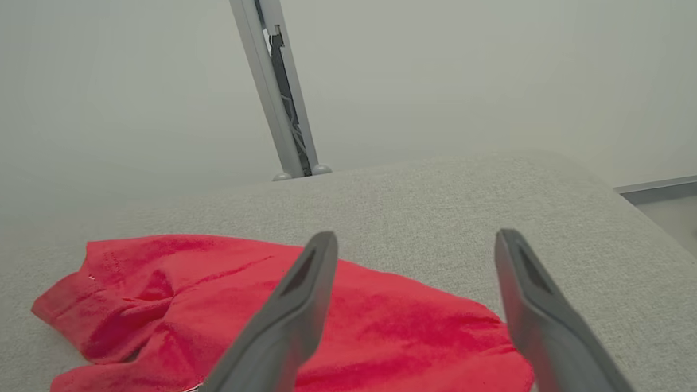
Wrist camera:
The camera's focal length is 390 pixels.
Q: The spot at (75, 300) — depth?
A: 11.3 in
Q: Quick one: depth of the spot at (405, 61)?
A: 27.2 in
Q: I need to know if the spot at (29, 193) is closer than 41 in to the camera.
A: yes
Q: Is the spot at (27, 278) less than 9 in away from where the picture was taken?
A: no
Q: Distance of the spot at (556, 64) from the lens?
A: 26.9 in
